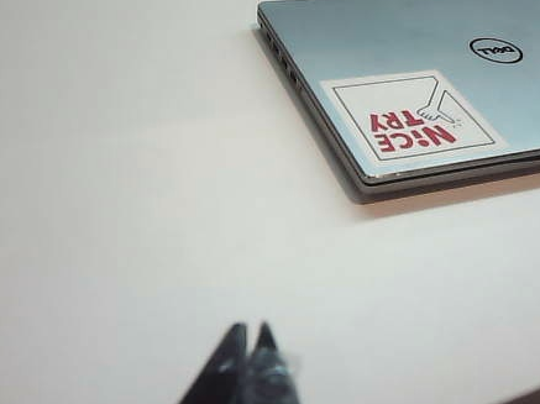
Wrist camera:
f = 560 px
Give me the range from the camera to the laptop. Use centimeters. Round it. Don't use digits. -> thirty-eight centimetres
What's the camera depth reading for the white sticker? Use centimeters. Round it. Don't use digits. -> thirty-five centimetres
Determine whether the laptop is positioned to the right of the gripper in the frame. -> yes
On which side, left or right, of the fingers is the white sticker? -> right
